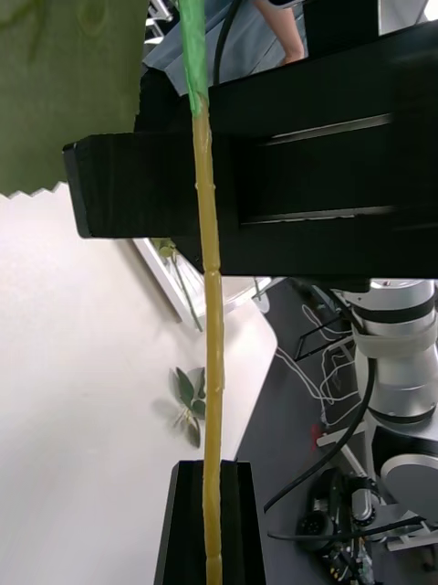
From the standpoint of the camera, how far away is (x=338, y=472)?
2.250 m

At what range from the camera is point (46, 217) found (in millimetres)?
542

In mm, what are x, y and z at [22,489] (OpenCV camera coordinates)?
(-183, 184, 332)

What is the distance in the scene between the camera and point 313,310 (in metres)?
4.274

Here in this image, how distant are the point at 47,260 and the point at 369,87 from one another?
0.489 meters

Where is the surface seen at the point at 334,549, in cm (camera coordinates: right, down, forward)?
(59.8, 131.1, 180.5)

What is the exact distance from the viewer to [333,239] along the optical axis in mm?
115

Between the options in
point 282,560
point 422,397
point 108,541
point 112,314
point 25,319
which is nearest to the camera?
point 422,397

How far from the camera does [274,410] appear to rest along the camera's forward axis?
2397 mm

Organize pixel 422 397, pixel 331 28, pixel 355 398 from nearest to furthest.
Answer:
pixel 331 28, pixel 422 397, pixel 355 398

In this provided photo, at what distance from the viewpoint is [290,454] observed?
2253mm

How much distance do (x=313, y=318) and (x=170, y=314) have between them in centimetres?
366.9

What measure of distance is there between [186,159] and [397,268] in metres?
0.074

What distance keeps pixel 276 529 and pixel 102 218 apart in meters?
2.089

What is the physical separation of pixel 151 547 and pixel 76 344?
25.7 centimetres

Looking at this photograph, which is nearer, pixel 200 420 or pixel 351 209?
pixel 351 209

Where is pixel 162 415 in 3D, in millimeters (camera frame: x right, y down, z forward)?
(-79, 179, 522)

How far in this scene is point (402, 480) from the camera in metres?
0.315

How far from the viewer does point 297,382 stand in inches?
115.12

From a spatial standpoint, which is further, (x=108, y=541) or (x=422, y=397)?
(x=108, y=541)

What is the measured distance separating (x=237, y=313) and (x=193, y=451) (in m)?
0.425

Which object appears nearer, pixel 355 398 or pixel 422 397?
pixel 422 397

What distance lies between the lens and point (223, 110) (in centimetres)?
12.1
